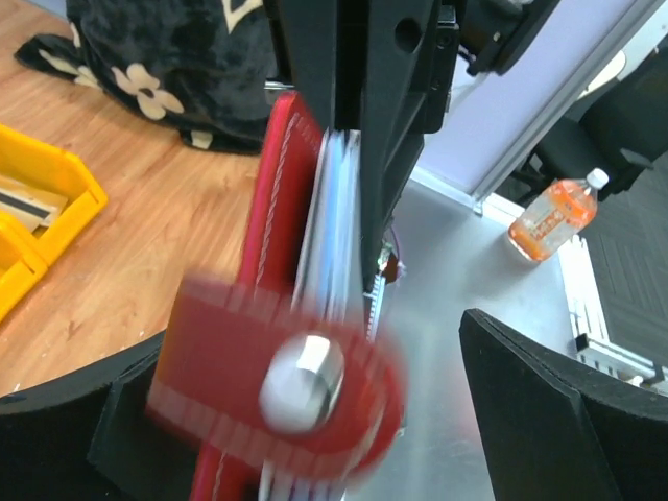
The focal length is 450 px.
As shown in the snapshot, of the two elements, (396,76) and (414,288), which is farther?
(414,288)

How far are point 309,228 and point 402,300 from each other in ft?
2.024

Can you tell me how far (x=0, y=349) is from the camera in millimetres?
457

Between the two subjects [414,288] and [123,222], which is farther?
[414,288]

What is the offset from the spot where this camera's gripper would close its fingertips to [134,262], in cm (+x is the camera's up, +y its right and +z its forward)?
(0.5, -25.4, 42.1)

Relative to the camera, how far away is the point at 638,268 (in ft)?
8.979

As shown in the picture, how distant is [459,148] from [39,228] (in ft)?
2.358

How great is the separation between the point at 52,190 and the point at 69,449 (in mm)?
605

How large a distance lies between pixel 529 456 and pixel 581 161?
2.510 metres

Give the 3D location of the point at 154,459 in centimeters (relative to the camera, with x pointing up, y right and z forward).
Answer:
(-4.3, -3.7, 9.2)

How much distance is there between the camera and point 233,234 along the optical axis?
65.5cm

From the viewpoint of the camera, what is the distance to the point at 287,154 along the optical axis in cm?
9.7

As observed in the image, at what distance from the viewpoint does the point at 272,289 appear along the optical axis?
3.67 inches

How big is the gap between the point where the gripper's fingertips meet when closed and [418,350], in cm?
53.4

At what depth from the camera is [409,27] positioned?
5.14 inches

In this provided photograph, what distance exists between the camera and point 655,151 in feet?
6.896

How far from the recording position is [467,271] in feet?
2.632

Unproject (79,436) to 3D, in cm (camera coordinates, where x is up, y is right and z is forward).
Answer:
(-2.7, -3.7, 6.5)

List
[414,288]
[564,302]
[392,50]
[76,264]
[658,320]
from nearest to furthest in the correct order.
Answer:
[392,50], [76,264], [414,288], [564,302], [658,320]

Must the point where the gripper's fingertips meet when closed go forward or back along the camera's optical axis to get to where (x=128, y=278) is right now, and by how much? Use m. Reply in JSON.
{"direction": "forward", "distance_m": 0.406}

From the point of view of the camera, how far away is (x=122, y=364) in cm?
9.2

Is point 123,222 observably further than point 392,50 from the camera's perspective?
Yes

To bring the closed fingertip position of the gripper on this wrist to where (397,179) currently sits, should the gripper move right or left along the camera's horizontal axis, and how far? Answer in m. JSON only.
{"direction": "right", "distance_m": 0.023}

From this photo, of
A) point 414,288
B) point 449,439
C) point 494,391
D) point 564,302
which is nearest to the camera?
point 494,391

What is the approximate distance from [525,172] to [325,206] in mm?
2773

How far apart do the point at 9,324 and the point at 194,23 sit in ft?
1.372

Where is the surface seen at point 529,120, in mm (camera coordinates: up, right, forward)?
(236, 356, 814)
